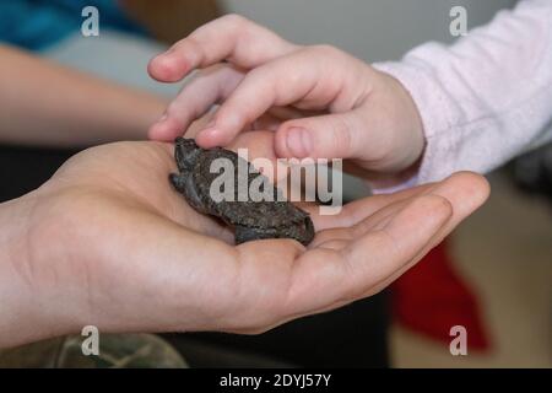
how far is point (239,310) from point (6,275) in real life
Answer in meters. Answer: I get 0.053 m.
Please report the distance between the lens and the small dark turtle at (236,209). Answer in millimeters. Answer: Estimated at 303 mm.
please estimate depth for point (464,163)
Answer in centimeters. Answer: Roughly 34.5 cm from the viewpoint.
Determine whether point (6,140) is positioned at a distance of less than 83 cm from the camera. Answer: Yes.
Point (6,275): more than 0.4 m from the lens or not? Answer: No.
